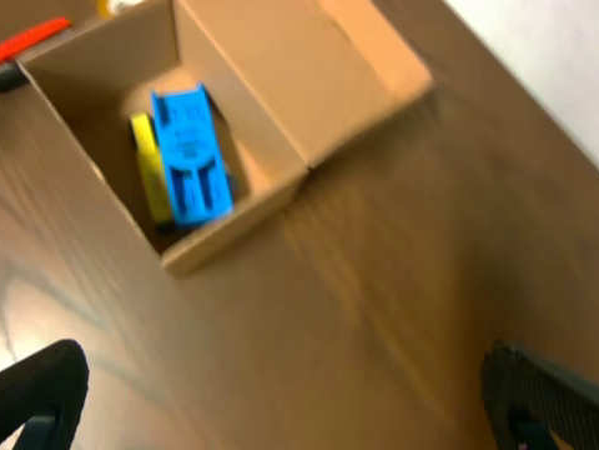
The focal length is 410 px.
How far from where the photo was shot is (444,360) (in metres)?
0.403

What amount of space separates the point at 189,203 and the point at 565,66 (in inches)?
17.48

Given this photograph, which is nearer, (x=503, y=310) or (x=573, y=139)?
(x=503, y=310)

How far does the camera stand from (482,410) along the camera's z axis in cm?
39.8

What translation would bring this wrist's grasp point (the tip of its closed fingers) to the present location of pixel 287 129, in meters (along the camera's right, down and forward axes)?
(-0.005, -0.109, 0.221)

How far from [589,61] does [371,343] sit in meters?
0.383

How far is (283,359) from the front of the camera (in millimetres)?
374

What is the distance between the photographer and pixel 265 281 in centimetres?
38.7

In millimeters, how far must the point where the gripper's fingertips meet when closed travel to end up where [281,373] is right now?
294

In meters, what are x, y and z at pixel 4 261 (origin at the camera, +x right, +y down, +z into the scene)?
(-0.263, 0.033, 0.346)

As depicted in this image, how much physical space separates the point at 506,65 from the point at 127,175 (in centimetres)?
46.2

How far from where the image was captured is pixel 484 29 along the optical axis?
504mm

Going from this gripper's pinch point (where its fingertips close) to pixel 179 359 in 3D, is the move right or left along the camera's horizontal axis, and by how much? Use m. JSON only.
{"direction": "left", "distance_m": 0.103}

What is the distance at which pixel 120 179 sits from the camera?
381mm

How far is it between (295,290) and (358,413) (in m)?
0.126

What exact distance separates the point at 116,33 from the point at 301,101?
6.34 inches

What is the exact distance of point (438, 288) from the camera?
1.377 ft

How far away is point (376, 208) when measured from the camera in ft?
1.401

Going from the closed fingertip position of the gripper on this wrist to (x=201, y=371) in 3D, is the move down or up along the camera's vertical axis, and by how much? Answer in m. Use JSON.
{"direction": "down", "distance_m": 0.097}

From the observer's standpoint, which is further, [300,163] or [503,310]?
[503,310]

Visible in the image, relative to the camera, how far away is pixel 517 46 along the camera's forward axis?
19.35 inches

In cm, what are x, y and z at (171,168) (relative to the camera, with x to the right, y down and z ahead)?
(-11.6, -5.1, 36.0)

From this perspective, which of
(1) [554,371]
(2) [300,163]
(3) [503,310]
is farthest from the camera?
(3) [503,310]

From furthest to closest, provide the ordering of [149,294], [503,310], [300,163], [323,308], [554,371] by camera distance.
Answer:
[503,310] > [323,308] > [149,294] > [300,163] > [554,371]

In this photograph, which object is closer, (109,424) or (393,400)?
(109,424)

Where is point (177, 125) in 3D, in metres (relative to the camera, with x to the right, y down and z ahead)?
(-0.114, -0.093, 0.372)

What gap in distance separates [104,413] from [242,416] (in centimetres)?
11.8
